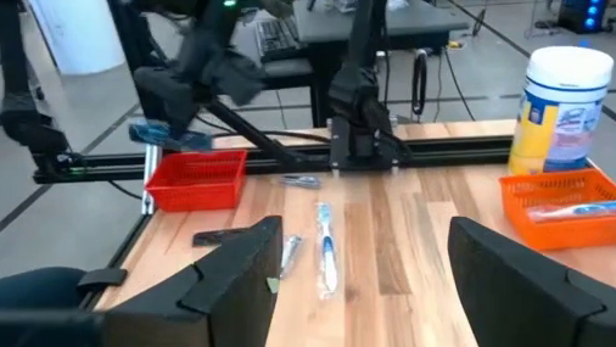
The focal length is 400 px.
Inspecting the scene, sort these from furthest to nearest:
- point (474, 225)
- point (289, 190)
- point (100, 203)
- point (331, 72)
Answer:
1. point (100, 203)
2. point (331, 72)
3. point (289, 190)
4. point (474, 225)

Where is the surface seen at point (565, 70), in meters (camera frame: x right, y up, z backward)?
(0.354, 0.142, -0.520)

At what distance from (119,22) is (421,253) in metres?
0.563

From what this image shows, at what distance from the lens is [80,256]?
6.097 ft

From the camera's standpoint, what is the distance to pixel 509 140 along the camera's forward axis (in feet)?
2.381

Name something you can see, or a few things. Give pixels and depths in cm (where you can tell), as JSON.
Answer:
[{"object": "flat bar", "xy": [218, 236]}, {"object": "toothbrush", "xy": [325, 242], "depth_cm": 56.4}, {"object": "sachet", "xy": [292, 252], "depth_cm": 56.2}]

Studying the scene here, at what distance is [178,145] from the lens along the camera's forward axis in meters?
0.575

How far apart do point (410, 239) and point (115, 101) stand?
11.420 ft

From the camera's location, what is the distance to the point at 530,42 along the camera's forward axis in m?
3.987

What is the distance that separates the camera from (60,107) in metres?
3.451

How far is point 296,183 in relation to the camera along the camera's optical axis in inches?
27.92

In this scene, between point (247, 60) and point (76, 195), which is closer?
point (247, 60)

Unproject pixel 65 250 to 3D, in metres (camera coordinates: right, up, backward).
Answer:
(-1.128, -0.356, -1.903)

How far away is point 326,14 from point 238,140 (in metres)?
0.623

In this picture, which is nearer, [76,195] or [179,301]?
[179,301]

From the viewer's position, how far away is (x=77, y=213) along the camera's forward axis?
7.028ft

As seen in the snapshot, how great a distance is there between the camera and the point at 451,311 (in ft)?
1.497

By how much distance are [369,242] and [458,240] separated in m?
0.480
